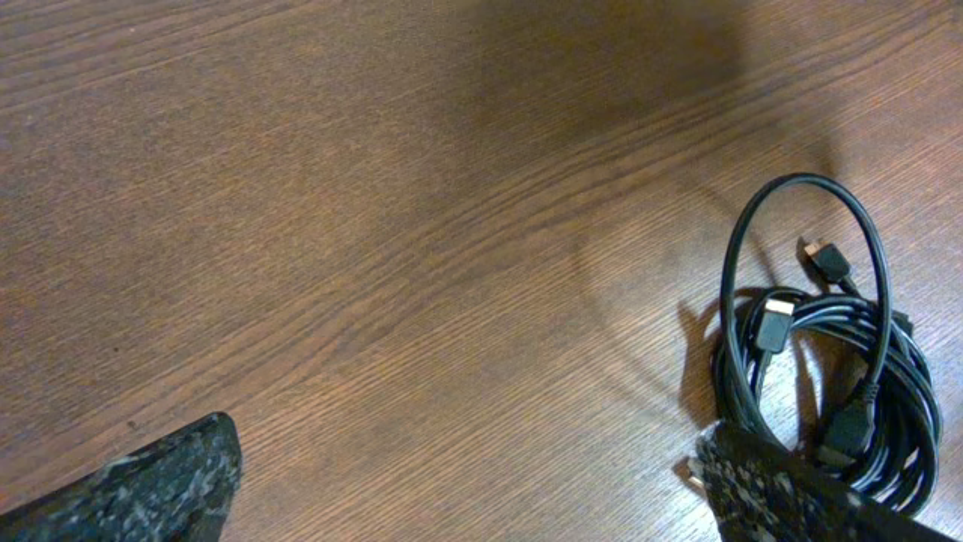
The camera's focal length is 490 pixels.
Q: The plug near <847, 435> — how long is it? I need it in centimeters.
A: ~5.0 cm.
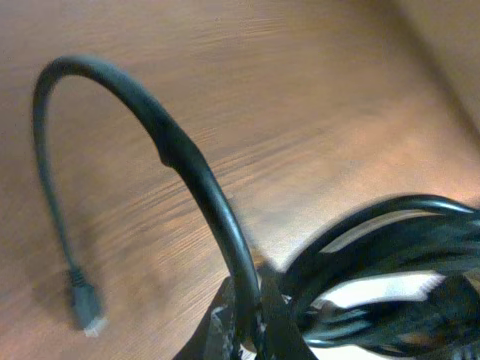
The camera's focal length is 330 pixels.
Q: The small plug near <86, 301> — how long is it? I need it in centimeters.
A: ~5.2 cm.
